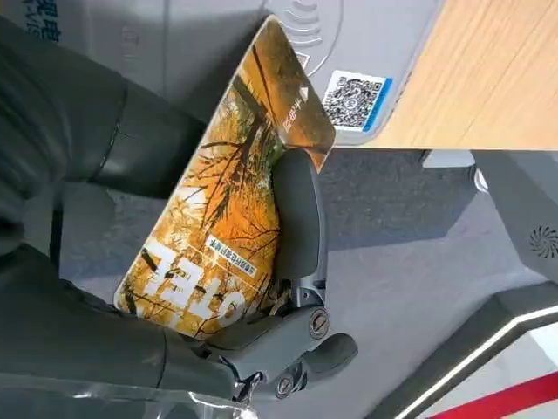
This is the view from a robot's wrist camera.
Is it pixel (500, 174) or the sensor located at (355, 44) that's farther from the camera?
pixel (500, 174)

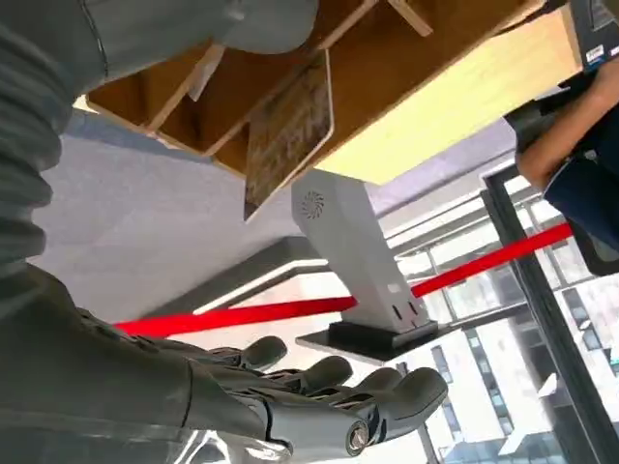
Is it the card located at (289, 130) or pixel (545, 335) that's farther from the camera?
pixel (545, 335)

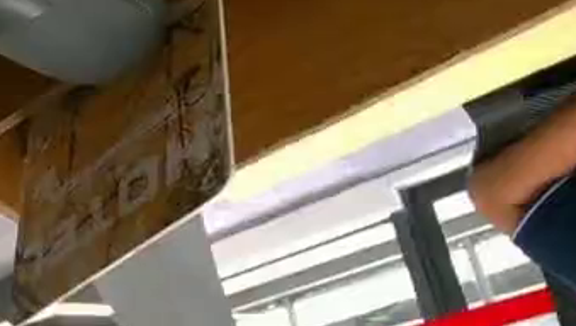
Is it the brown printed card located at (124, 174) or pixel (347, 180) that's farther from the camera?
pixel (347, 180)

